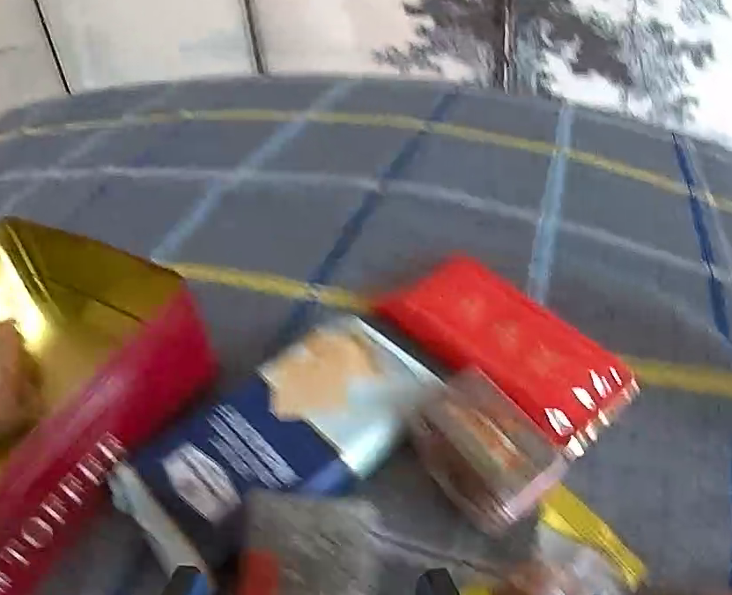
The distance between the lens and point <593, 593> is 15 centimeters.
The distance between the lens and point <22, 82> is 120 centimeters.
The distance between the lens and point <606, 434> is 19 centimeters.
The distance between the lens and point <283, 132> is 42 centimeters.
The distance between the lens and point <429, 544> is 16 centimeters.
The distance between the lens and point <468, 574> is 15 centimeters.
